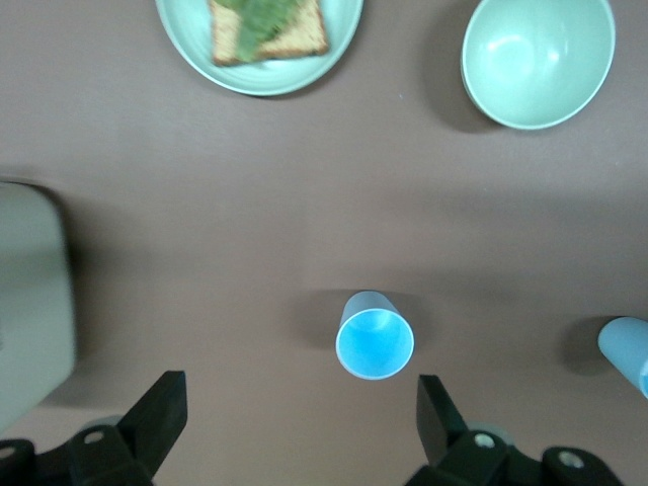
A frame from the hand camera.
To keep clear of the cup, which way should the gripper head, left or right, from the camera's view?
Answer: left
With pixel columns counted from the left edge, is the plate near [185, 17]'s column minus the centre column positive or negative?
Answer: negative
